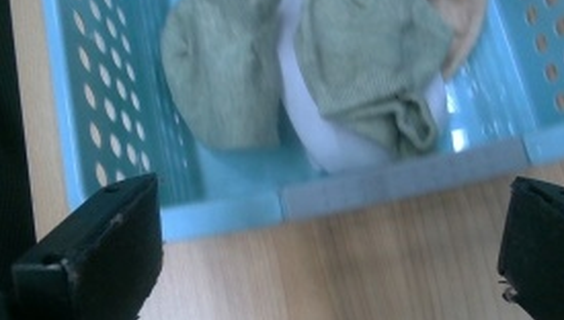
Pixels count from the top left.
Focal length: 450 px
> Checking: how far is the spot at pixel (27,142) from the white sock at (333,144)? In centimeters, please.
about 15.9 cm
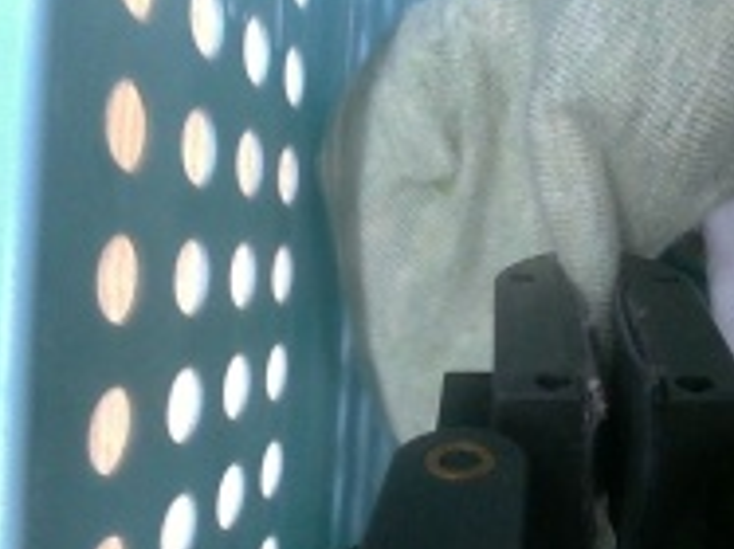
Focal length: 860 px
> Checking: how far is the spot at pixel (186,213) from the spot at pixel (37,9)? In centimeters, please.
about 3.1 cm
